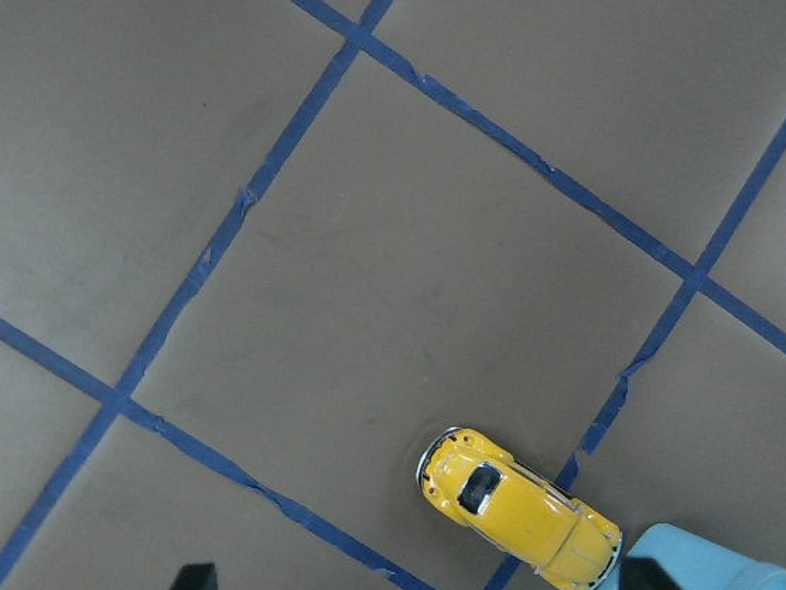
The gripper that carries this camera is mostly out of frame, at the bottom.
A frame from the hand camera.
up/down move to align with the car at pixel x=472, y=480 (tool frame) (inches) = 1.3 down
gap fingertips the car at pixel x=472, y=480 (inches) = 7.5
